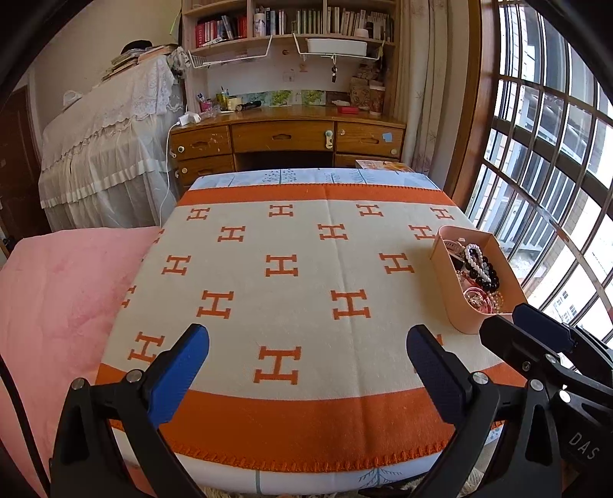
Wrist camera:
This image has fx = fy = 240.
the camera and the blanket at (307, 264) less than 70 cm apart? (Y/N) Y
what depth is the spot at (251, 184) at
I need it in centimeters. around 54.0 cm
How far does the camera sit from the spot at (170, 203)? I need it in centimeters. around 118.7 cm
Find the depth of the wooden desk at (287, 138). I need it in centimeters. around 100.8 cm
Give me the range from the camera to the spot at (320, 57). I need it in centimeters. around 108.1 cm
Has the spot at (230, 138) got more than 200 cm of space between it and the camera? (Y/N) N
